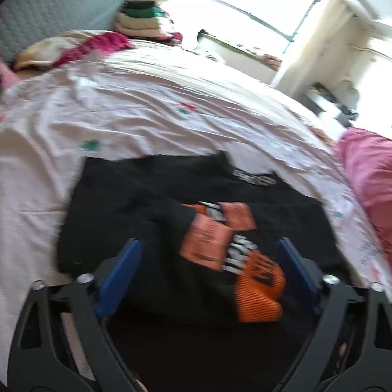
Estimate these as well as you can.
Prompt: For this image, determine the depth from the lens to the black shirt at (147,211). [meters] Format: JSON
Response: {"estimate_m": 0.203}

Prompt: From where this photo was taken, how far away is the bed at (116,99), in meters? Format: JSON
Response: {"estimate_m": 0.361}

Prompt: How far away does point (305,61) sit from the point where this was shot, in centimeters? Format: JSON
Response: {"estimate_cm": 188.8}

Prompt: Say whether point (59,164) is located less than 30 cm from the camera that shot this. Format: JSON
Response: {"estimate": true}

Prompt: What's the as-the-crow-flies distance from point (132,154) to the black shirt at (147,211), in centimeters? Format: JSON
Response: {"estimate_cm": 11.4}

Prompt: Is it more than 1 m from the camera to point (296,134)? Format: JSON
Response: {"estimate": false}

